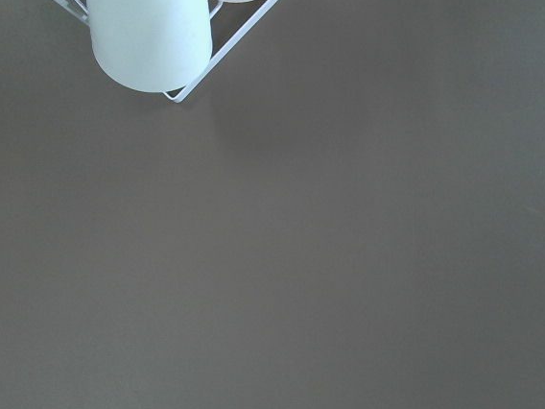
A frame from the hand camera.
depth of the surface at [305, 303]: 365 mm
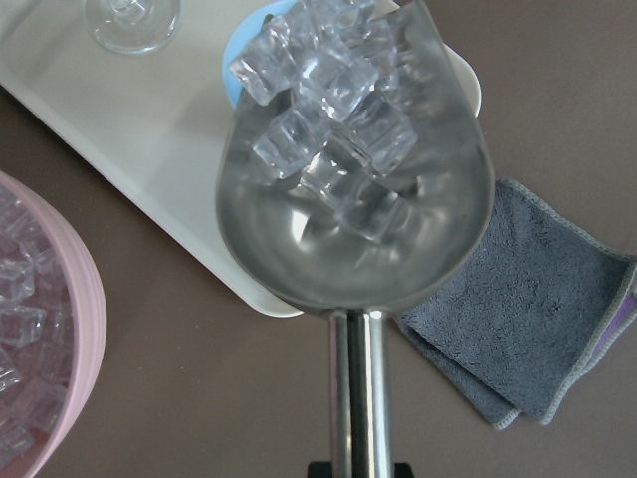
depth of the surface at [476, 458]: 306 mm
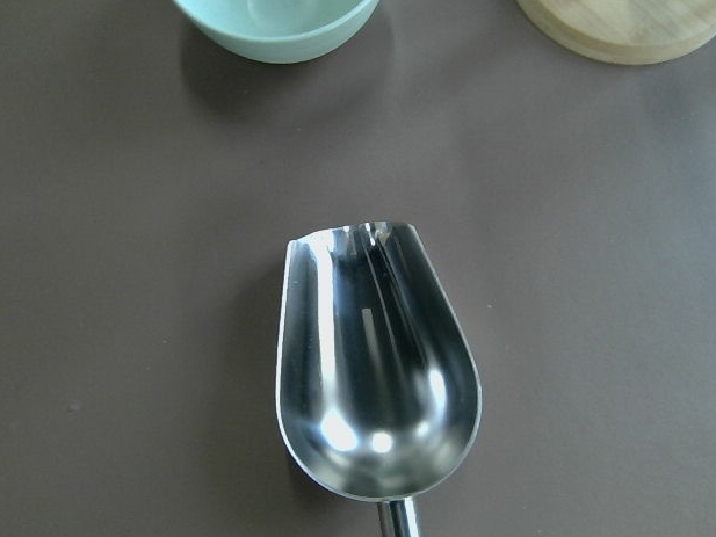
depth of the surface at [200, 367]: 303 mm
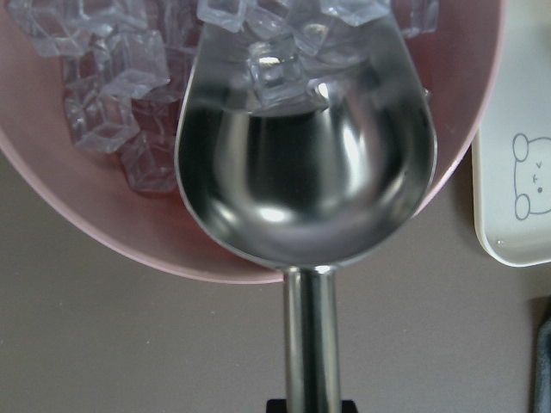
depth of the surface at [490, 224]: 274 mm
